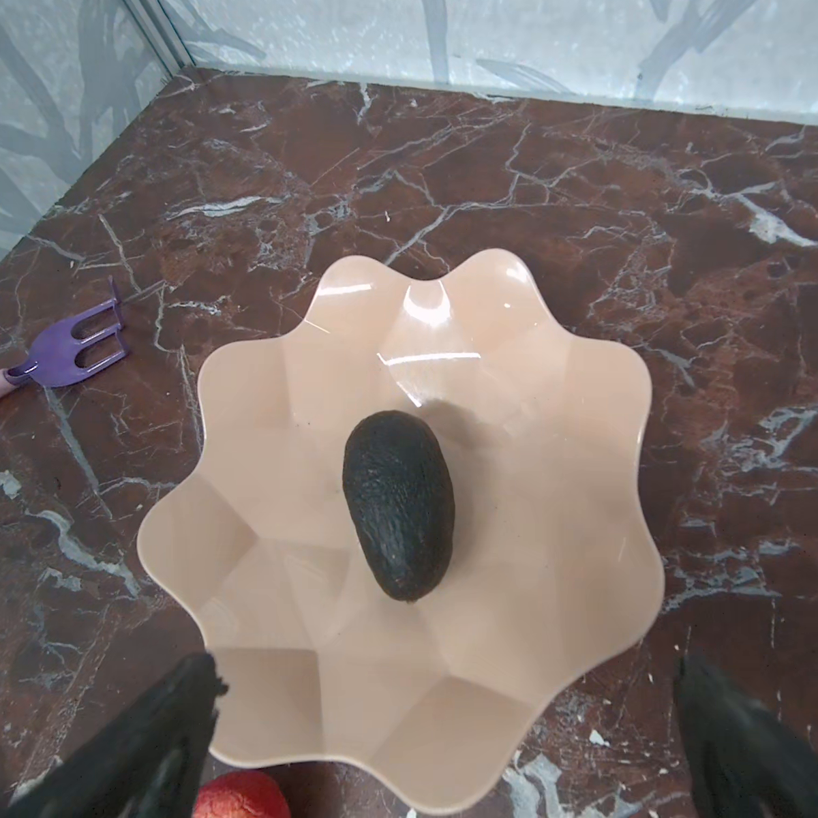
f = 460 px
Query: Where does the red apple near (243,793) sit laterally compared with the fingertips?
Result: Left 8.2 cm.
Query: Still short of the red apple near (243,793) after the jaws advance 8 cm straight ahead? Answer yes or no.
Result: No.
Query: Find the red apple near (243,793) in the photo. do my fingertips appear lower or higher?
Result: Higher.
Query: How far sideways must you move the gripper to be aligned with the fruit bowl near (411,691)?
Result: Left 1.0 cm.
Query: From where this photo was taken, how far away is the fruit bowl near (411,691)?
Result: Approximately 20.9 cm.
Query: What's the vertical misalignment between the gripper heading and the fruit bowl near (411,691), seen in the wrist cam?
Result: Down 11.2 cm.
